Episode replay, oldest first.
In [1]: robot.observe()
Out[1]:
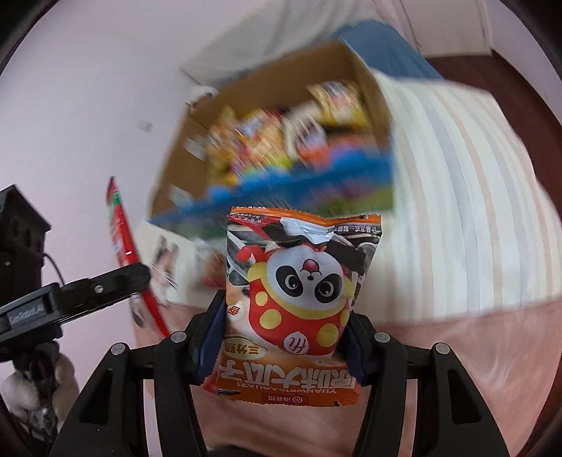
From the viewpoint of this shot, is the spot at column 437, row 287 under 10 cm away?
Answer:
no
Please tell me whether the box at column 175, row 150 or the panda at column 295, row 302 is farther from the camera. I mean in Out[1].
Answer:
The box is further.
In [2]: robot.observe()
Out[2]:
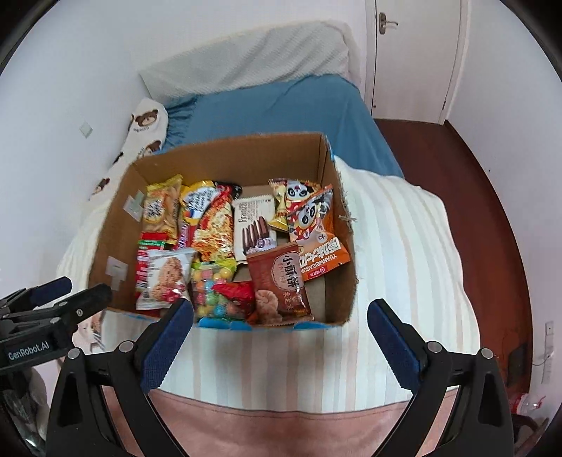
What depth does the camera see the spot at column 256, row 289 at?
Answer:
25.8 cm.
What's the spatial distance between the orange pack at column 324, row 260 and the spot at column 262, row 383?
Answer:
20.4 cm or so.
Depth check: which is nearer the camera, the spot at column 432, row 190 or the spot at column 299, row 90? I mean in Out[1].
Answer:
Should be the spot at column 432, row 190.
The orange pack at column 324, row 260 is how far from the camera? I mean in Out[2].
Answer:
Its depth is about 24.6 cm.
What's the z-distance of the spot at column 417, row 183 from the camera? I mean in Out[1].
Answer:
About 23.3 cm.
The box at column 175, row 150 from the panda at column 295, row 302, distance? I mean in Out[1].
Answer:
38.5 cm
